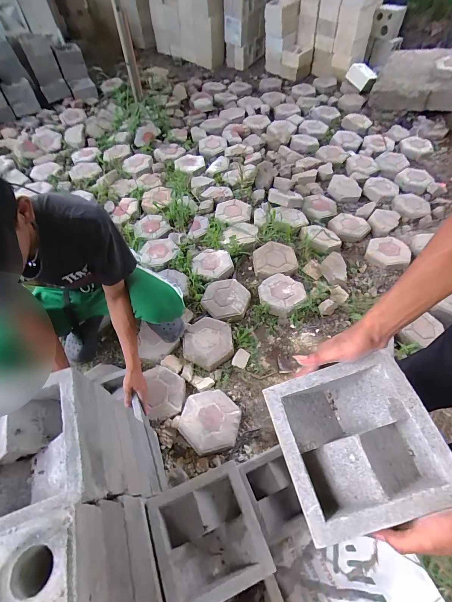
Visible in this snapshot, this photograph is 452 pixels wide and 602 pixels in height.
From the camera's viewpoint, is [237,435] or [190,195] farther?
[190,195]

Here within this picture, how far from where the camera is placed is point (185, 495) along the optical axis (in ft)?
2.002

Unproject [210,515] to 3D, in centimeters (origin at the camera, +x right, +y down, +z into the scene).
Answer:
(-3.1, 44.0, 59.4)

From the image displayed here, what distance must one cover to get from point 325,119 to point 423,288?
2558 millimetres

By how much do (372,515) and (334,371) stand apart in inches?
6.97

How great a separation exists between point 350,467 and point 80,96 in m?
2.711

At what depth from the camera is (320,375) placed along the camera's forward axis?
44.1 cm

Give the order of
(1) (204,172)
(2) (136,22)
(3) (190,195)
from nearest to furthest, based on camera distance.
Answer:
(3) (190,195)
(1) (204,172)
(2) (136,22)

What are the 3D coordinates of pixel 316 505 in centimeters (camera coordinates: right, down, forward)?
(11.5, 25.9, 36.8)

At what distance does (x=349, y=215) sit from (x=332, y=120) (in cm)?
122.8

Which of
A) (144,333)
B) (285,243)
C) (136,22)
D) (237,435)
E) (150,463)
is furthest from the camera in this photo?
(136,22)

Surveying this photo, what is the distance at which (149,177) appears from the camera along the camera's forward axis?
181.4cm

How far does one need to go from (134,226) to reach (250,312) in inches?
32.32

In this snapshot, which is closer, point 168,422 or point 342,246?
point 168,422

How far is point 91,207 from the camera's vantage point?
67.9 centimetres

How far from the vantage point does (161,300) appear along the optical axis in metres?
0.837

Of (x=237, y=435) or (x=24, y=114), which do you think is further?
(x=24, y=114)

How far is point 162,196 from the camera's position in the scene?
166.2 cm

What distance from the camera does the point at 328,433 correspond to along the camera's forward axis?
1.440 ft

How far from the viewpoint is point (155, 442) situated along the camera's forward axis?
987mm

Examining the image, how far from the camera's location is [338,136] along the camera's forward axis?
2.254m

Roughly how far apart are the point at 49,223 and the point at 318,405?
65.6 cm

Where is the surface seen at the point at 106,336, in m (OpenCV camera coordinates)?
(-0.500, 0.149, 1.220)
